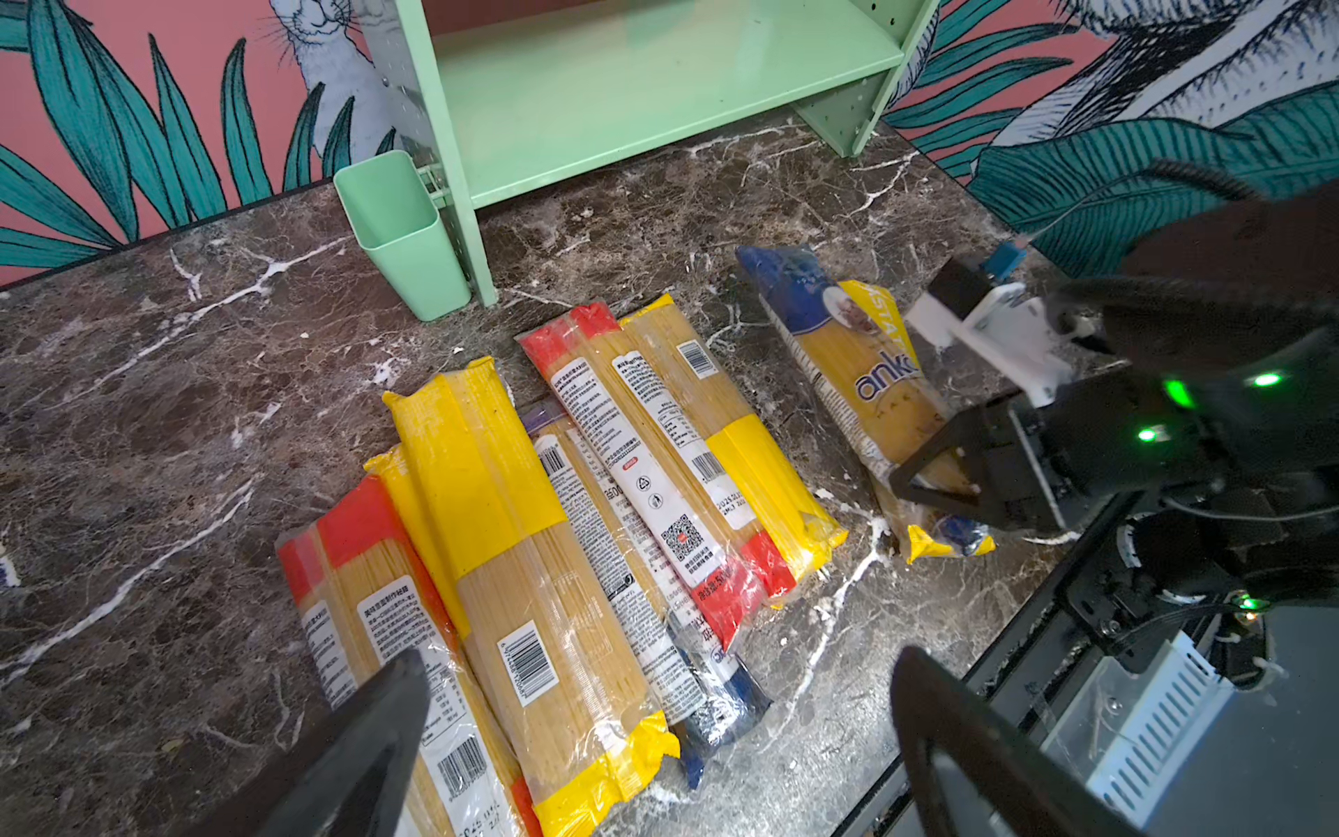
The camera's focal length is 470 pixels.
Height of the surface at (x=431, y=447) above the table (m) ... 0.05
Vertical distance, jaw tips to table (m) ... 0.28
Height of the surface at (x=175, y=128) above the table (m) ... 0.06
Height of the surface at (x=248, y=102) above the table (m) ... 0.07
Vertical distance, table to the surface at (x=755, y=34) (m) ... 0.13
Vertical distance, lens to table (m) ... 0.38
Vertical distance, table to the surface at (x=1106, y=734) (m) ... 0.00
